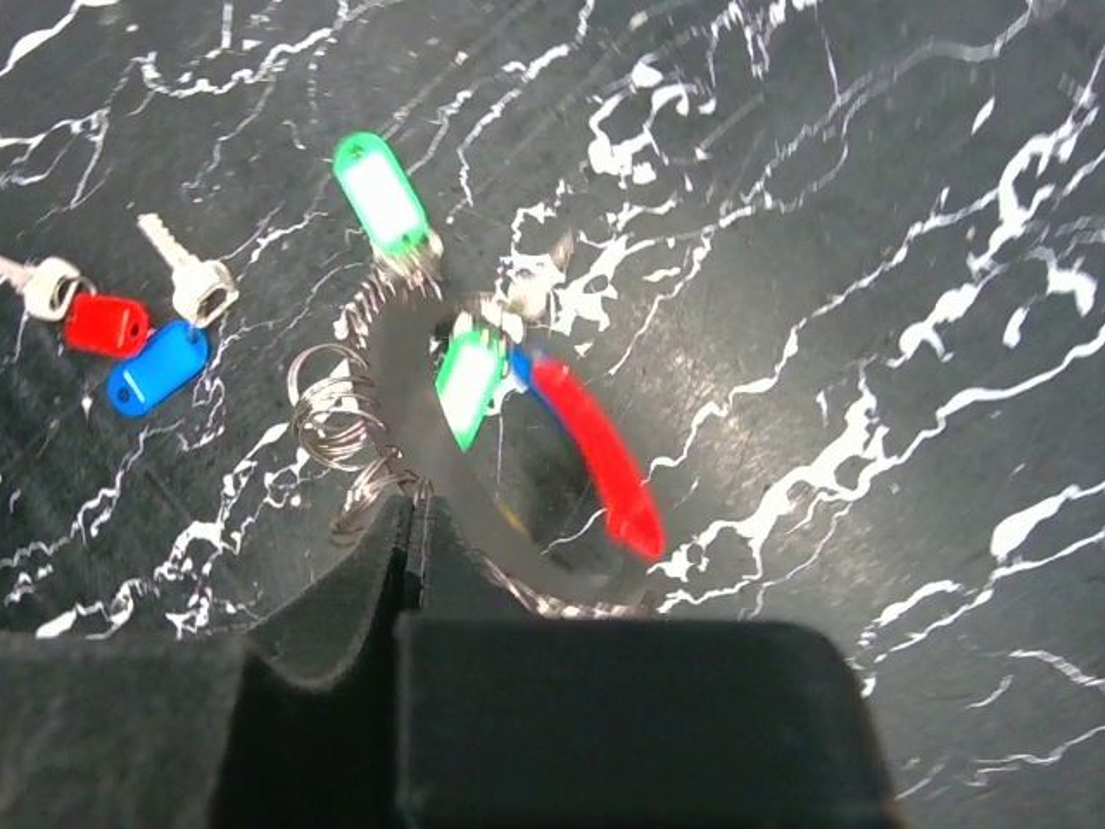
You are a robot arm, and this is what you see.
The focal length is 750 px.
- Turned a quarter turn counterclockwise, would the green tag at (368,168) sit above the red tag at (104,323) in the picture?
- yes
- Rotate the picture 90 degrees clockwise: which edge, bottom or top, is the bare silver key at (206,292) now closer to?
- top
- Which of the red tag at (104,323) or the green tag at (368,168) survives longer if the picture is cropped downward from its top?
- the red tag
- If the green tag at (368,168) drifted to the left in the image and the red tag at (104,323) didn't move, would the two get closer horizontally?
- yes
